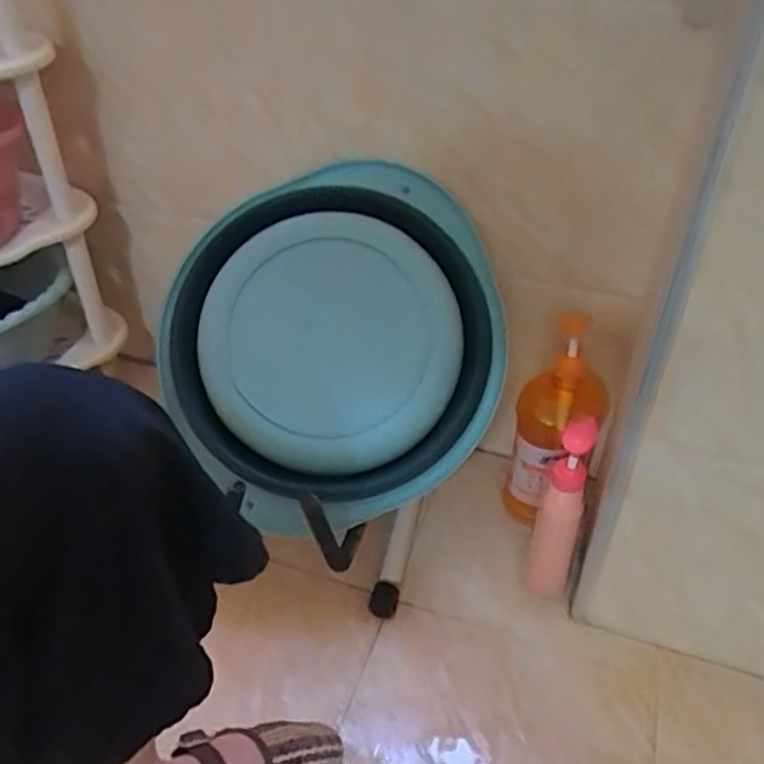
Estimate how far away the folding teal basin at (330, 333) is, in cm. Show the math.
Endpoints: (189, 449), (482, 246)
Physical span ≈ 39.0 cm
Apparent span = √((482 - 189)² + (449 - 246)²) = 356 px
Focal length ≈ 700 px
Depth = focal length × physical span / apparent span = 700 × 39.0 / 356 = 76.7 cm
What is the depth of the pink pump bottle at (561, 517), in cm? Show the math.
Endpoints: (582, 416), (540, 595)
Physical span ≈ 20.5 cm
Apparent span = √((582 - 540)² + (595 - 416)²) = 184 px
Depth = focal length × physical span / apparent span = 700 × 20.5 / 184 = 78.0 cm
